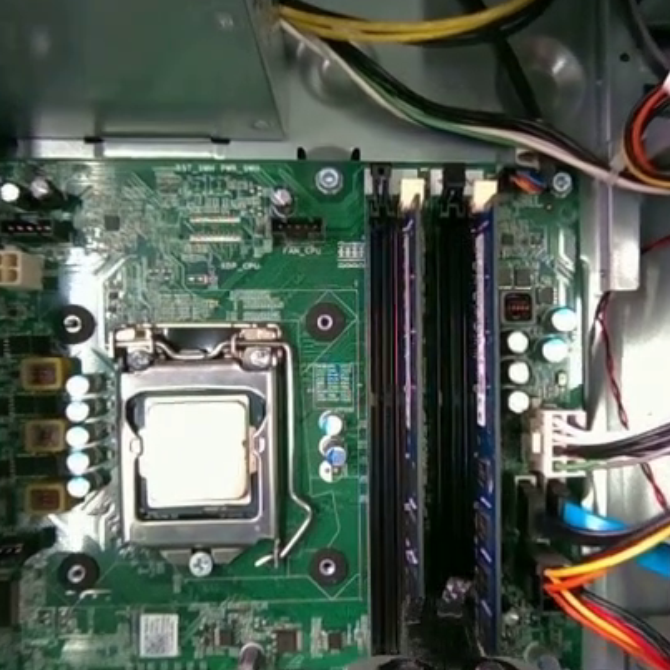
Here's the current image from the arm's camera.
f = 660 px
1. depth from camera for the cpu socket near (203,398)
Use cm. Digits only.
19.4
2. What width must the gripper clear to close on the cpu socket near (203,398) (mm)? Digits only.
46
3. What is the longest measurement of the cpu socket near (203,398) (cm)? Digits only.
6.7
